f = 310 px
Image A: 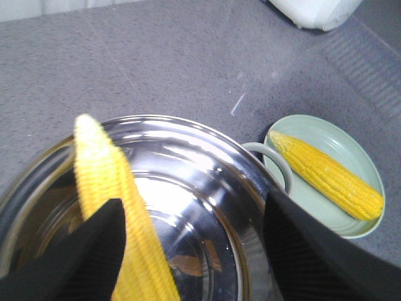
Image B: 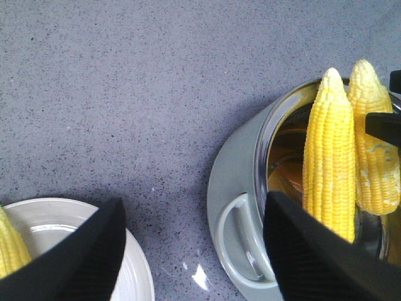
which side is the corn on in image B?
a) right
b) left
a
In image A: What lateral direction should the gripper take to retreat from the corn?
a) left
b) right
a
